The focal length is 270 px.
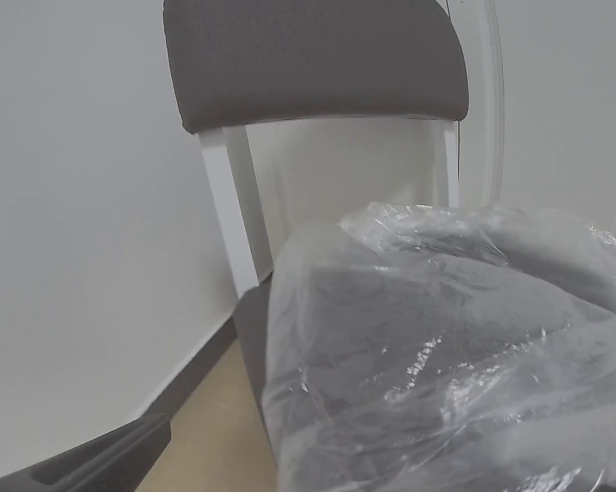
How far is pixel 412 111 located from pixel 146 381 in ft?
2.404

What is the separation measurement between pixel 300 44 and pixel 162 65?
541 mm

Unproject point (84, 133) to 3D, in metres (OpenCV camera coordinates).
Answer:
(-0.414, -0.230, 0.400)

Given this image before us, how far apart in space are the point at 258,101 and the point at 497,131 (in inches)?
15.25

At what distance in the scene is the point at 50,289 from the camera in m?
0.342

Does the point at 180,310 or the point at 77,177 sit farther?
the point at 180,310

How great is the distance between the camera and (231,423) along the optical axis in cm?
55.0

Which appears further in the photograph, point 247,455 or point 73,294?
point 247,455

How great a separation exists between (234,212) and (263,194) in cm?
31.1

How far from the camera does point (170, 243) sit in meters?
0.621

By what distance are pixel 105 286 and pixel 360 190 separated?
0.537 meters

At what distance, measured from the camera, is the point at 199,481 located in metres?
0.406

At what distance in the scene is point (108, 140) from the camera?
1.500 ft

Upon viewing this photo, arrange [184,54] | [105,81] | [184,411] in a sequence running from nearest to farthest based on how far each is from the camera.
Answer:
[184,54] → [105,81] → [184,411]

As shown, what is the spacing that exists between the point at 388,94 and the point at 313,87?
0.101m

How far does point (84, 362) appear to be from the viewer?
1.256ft

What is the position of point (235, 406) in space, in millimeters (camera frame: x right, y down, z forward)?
(-185, 410, 599)

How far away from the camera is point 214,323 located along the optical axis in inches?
29.90

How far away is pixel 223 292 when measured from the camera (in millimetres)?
812

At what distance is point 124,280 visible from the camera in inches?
19.31

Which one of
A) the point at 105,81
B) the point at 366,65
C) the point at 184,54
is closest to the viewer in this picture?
the point at 184,54

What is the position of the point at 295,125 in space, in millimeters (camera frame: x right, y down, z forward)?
(-22, -233, 506)

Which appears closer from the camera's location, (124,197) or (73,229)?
(73,229)
